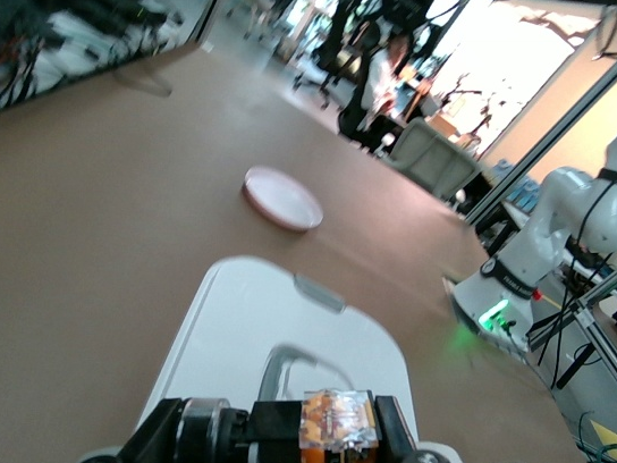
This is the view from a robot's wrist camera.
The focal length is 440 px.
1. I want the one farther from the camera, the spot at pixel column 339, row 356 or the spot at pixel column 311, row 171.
The spot at pixel column 311, row 171
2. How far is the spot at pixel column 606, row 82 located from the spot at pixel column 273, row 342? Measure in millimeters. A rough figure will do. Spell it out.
One thousand five hundred seventy-four millimetres
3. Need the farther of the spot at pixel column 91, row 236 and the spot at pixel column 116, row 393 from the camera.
The spot at pixel column 91, row 236
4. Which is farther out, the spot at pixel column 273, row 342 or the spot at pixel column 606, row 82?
The spot at pixel column 606, row 82
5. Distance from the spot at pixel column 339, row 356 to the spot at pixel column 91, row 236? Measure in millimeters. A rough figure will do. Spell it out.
Three hundred seventy-five millimetres
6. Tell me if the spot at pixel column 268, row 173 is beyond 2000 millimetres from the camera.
No
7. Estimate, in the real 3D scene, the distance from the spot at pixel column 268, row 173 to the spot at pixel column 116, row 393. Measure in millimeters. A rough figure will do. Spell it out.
Six hundred twenty-seven millimetres
